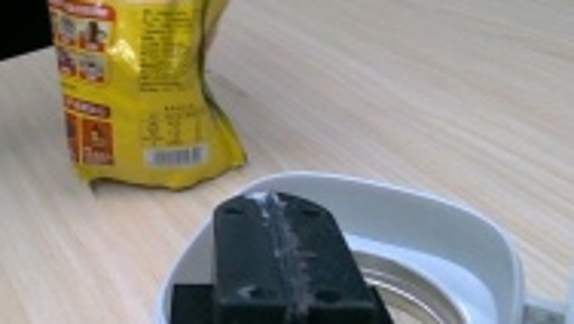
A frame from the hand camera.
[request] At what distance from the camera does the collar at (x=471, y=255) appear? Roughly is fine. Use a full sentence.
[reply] Along the camera's viewing axis, the collar at (x=471, y=255) is 17 centimeters out.
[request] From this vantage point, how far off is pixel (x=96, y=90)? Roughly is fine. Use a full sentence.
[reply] Seen from the camera, pixel (x=96, y=90) lies at a depth of 31 centimeters.
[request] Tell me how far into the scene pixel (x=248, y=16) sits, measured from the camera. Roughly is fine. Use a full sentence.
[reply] Measured from the camera, pixel (x=248, y=16) is 54 centimeters away.
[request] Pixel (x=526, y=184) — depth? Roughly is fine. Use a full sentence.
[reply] Seen from the camera, pixel (x=526, y=184) lies at a depth of 35 centimeters.
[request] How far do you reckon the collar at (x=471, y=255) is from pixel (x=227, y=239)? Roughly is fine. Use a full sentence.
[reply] In the real scene, the collar at (x=471, y=255) and pixel (x=227, y=239) are separated by 9 centimeters, point to point.
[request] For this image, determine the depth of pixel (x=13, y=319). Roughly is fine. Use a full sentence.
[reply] The depth of pixel (x=13, y=319) is 27 centimeters.
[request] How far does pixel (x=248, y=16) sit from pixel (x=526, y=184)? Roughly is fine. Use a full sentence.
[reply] The real-world distance between pixel (x=526, y=184) and pixel (x=248, y=16) is approximately 28 centimeters.
